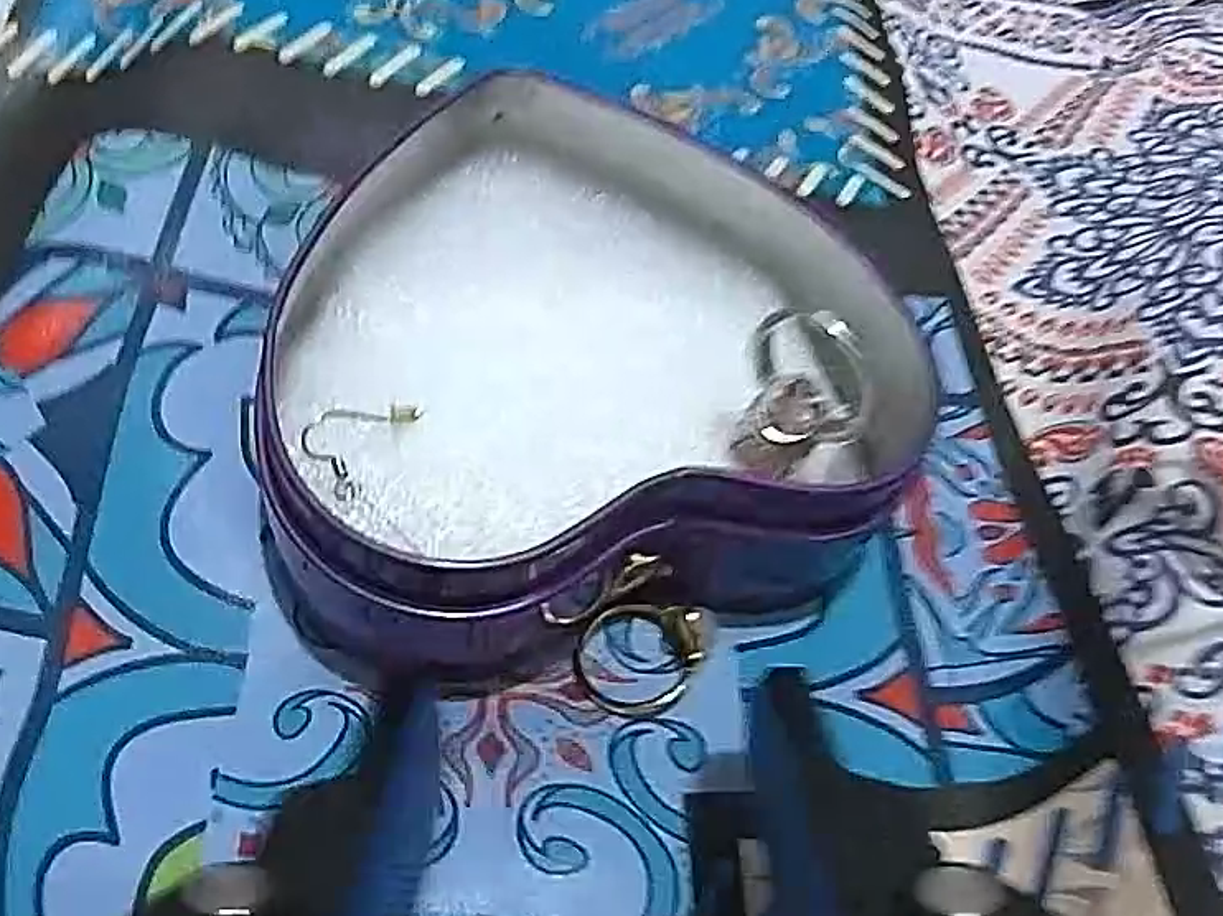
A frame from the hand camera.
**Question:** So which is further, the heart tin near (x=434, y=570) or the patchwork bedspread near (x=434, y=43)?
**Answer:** the patchwork bedspread

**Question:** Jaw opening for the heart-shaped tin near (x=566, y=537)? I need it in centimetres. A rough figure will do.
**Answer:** 9 cm

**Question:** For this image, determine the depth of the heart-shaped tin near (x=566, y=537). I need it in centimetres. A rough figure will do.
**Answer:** 13 cm

